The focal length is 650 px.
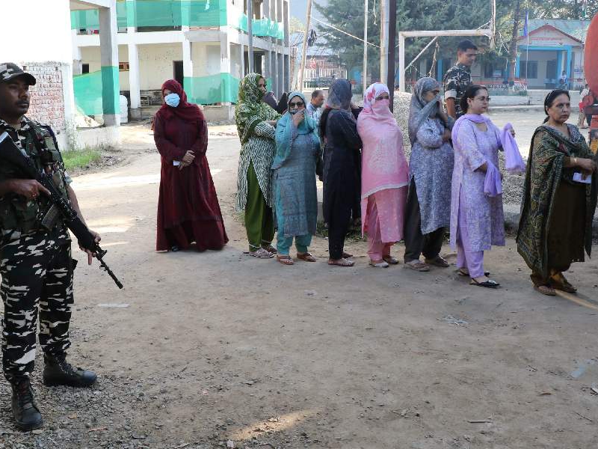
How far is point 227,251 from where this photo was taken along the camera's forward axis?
6.47 metres

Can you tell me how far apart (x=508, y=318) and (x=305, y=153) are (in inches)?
91.9

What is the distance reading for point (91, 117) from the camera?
19.4m

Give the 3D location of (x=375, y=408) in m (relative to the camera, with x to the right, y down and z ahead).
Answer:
(0.37, 0.89, 3.15)

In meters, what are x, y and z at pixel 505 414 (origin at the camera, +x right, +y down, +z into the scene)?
(0.98, 0.90, 3.06)

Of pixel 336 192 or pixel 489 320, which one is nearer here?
pixel 489 320

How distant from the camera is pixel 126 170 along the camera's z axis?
41.3ft

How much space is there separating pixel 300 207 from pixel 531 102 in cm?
3135

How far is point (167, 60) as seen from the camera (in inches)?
1075

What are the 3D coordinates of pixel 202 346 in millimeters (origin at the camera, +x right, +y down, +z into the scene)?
(-587, 743, 4009)

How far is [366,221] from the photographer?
5841 mm

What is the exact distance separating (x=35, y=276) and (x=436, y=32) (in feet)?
53.6

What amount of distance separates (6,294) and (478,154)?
3.46 metres

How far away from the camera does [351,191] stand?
5763 millimetres

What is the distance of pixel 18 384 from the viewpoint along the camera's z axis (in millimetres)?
3025

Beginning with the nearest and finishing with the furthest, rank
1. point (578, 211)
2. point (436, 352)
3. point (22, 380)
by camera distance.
point (22, 380)
point (436, 352)
point (578, 211)

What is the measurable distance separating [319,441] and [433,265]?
3.21 meters

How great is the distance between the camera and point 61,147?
14.2 metres

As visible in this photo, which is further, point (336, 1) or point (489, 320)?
point (336, 1)

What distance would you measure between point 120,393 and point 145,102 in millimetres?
24231

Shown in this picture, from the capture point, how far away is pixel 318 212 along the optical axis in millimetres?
7696

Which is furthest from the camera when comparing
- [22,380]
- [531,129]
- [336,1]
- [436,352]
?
[336,1]

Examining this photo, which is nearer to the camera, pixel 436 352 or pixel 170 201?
pixel 436 352
